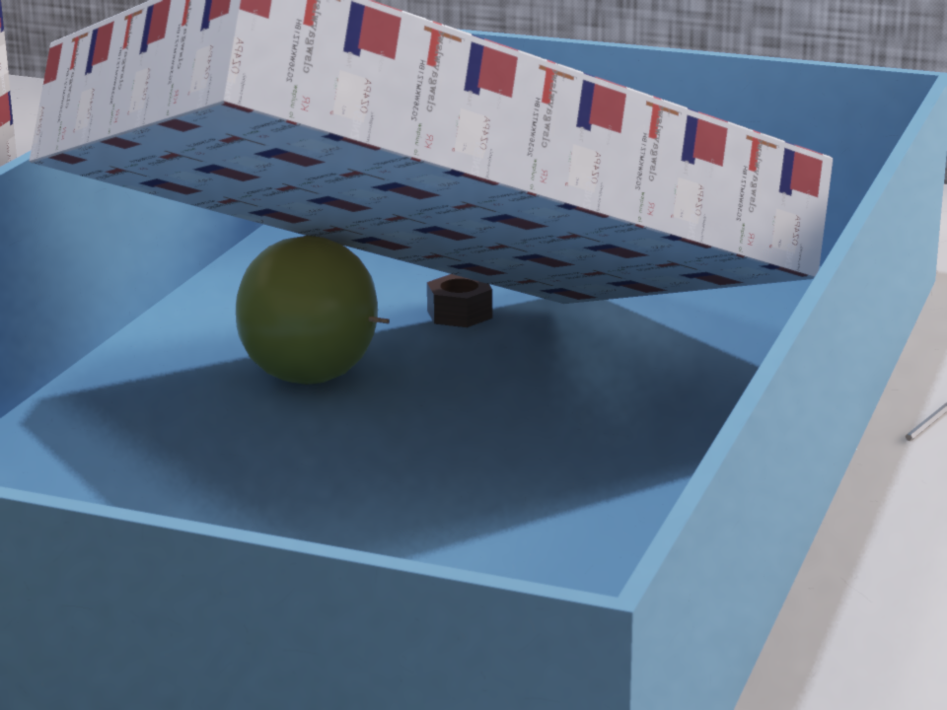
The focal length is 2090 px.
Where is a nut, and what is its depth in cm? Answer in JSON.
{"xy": [459, 301], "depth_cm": 110.1}
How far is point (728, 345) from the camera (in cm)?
108.2
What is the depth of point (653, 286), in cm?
103.5
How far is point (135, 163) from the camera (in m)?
0.926
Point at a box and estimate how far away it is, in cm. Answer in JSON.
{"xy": [428, 149], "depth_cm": 84.4}
